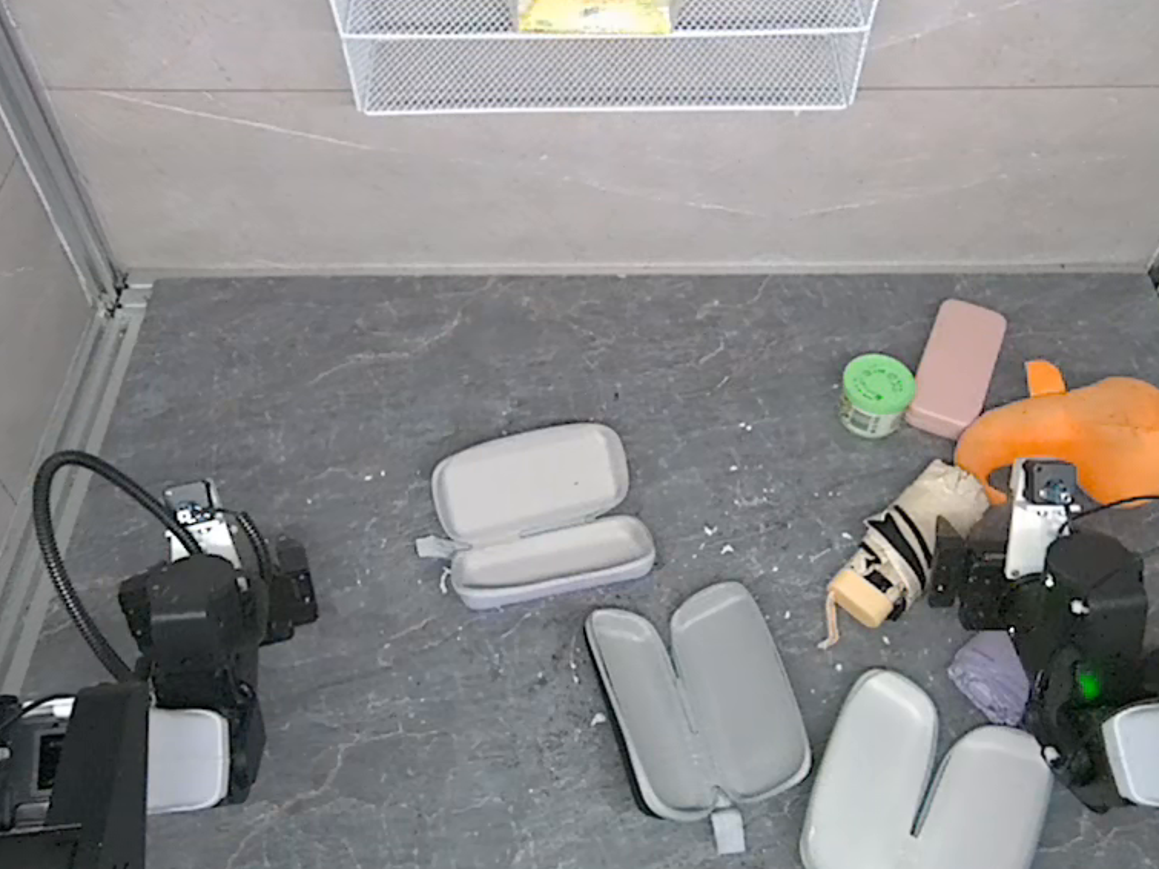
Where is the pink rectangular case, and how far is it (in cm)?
(963, 355), 112.8 cm
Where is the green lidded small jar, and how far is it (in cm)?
(877, 389), 107.2 cm
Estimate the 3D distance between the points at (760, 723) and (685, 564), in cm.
16.0
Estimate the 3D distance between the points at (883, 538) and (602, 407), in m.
0.304
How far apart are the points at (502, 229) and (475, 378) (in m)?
0.184
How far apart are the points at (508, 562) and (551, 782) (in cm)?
19.5
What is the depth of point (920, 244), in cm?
124.5
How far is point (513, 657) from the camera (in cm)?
95.0
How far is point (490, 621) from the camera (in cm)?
97.2
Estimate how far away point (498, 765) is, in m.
0.890
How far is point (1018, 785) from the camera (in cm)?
87.5
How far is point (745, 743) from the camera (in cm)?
89.5
